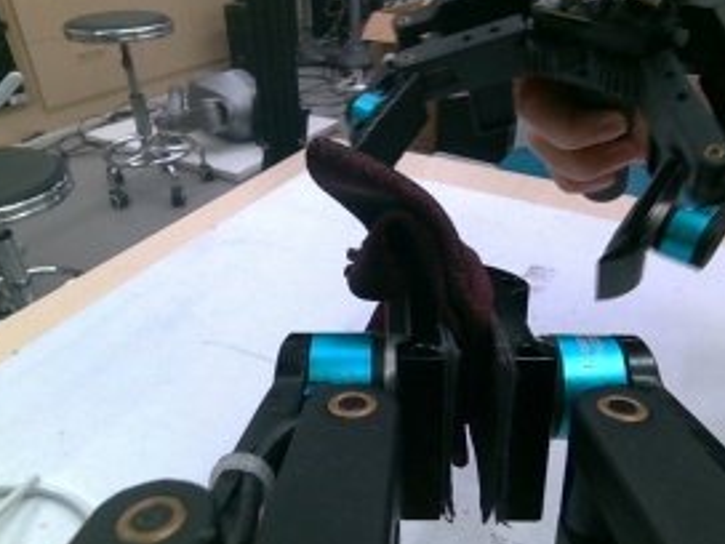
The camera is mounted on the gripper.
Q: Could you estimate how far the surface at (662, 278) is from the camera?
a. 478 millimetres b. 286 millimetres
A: a
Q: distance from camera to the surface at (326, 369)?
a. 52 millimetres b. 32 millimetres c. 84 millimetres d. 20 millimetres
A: c
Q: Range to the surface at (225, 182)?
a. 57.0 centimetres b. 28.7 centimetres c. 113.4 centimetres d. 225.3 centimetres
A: d
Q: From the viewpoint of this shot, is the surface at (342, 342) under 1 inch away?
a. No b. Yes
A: a
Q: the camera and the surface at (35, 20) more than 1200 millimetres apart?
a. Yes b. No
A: a
